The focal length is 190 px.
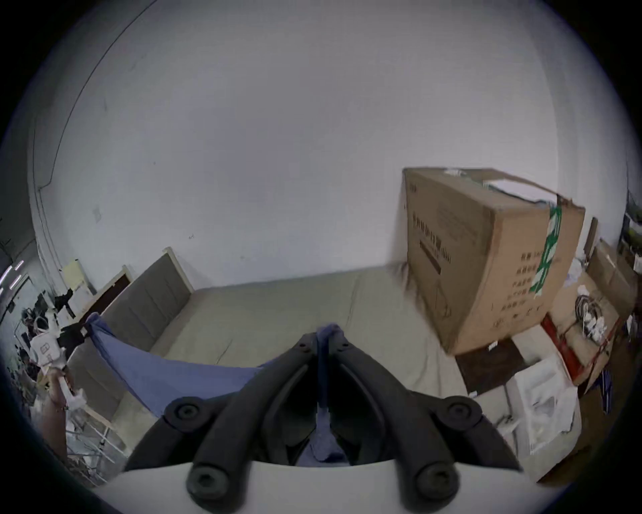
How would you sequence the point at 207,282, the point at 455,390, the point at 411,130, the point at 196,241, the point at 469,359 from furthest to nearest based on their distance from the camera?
the point at 207,282
the point at 196,241
the point at 411,130
the point at 469,359
the point at 455,390

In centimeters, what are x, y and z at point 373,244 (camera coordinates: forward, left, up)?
(97.6, -27.8, 7.0)

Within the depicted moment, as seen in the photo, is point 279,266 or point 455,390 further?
point 279,266

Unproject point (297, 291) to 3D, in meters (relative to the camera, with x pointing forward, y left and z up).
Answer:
(0.986, 0.124, -0.179)

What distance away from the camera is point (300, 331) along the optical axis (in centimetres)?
74.4

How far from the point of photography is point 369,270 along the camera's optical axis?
1.01m

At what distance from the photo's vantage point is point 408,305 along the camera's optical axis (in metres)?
0.73

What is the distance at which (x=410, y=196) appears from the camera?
0.78 metres

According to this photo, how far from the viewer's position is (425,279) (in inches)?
28.46

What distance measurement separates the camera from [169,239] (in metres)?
1.04

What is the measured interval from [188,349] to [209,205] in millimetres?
770

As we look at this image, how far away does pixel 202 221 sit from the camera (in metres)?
0.96

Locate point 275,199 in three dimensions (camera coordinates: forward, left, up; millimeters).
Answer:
(888, 226, 285)

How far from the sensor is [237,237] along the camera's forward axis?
100.4 centimetres

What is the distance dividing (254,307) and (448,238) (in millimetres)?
912

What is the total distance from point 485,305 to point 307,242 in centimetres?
83.2

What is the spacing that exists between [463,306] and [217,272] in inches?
51.52

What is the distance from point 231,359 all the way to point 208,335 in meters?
0.24

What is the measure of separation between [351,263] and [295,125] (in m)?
0.76

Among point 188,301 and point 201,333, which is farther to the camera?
point 188,301

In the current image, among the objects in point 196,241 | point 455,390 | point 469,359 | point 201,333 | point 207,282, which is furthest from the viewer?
point 207,282

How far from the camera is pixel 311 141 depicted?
74.2cm
